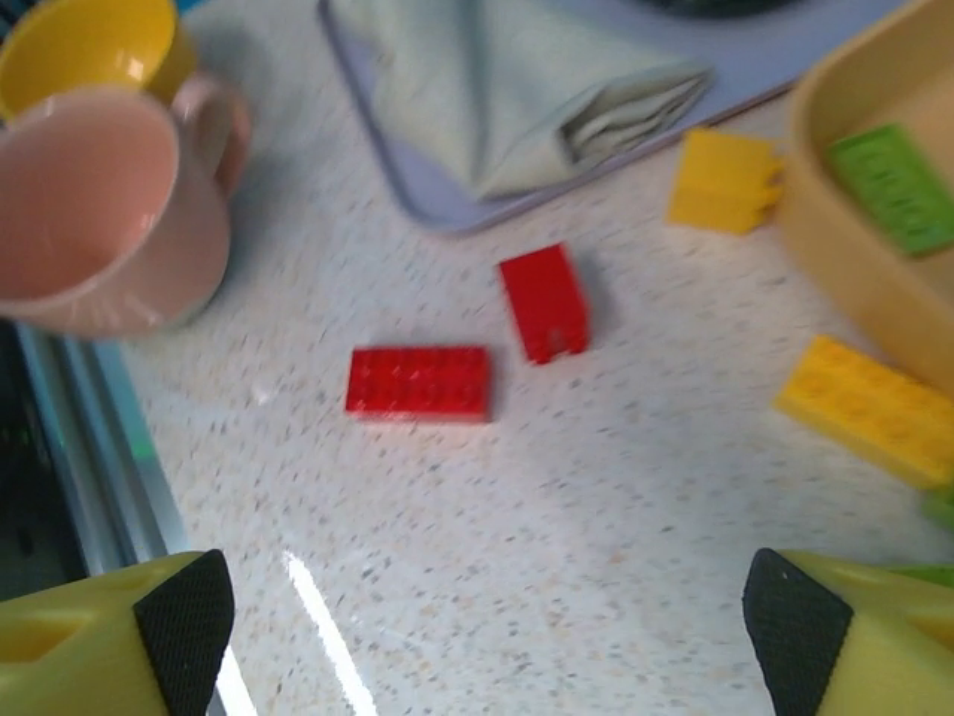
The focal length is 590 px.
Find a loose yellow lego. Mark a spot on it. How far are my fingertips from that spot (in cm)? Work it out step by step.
Where the fingertips would meet: at (487, 580), depth ≈ 9.3 cm
Loose yellow lego: at (723, 179), depth ≈ 25.4 cm
Ahead = object depth - fingertip depth = 25.4 - 9.3 = 16.1 cm
Right of the fingertips ≈ 10.6 cm
Down from the fingertips ≈ -11.5 cm
Distance = sqrt(ahead^2 + right^2 + down^2) = sqrt(16.1^2 + 10.6^2 + (-11.5)^2) = 22.4 cm
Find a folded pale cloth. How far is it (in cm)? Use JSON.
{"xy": [522, 90], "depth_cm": 30.6}
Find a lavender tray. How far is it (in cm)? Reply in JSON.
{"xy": [805, 51], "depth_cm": 30.1}
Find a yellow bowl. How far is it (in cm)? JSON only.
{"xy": [90, 45], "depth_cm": 34.7}
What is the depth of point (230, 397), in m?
0.295
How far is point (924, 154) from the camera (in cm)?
26.8
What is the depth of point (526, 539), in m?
0.247
